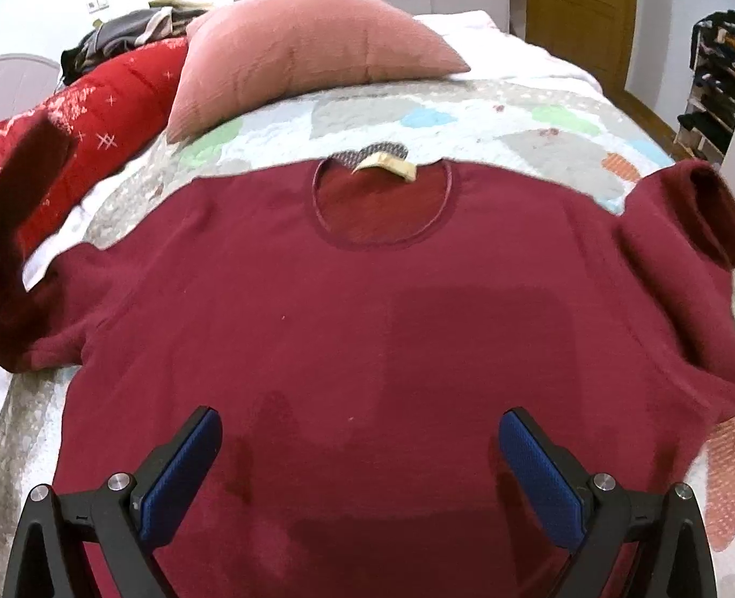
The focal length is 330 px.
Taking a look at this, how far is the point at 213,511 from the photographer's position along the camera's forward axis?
0.109 m

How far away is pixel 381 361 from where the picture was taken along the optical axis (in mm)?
150

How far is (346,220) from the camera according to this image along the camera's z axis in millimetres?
214

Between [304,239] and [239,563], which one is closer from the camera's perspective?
[239,563]

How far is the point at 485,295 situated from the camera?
0.546 feet

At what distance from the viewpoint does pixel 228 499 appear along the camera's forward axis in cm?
11.3

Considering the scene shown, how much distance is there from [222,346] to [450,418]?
0.391 ft

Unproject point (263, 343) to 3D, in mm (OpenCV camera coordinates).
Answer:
(-53, 22, 162)

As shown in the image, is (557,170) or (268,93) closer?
(557,170)

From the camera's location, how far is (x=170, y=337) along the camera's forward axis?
166mm

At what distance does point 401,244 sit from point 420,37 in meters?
0.356

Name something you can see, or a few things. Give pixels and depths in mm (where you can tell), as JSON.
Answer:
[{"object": "maroon sweater", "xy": [353, 321], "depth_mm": 165}, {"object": "red quilt", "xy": [100, 113]}, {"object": "pink pillow", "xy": [310, 48], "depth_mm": 321}, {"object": "bed", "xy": [512, 113], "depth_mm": 316}]

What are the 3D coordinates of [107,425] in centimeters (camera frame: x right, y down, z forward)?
(-14.7, 7.0, 13.5)

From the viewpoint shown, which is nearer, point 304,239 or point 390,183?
point 304,239

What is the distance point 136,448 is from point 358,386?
12.2 cm

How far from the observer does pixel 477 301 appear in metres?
0.165

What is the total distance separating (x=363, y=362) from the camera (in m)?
0.150

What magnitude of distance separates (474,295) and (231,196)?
0.200m
